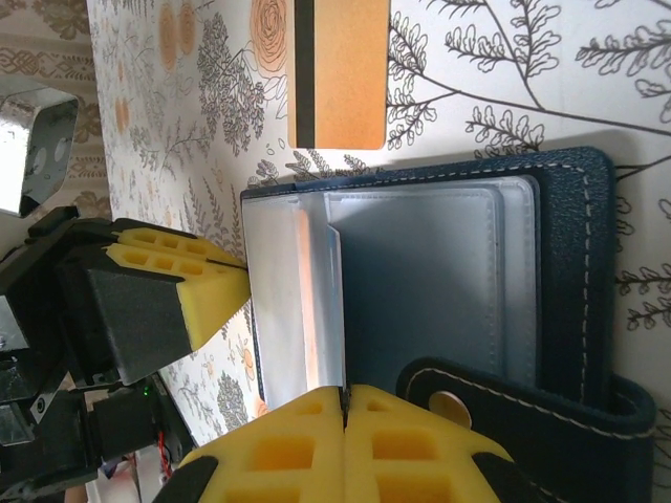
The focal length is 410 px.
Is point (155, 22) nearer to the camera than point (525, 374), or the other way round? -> point (525, 374)
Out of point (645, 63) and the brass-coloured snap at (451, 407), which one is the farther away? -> the brass-coloured snap at (451, 407)
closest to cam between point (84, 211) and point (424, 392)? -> point (424, 392)
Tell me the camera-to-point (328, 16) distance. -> approx. 12.7 cm
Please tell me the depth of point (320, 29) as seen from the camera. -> approx. 13.1 cm
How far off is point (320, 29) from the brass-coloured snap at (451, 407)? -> approx. 11.8 cm
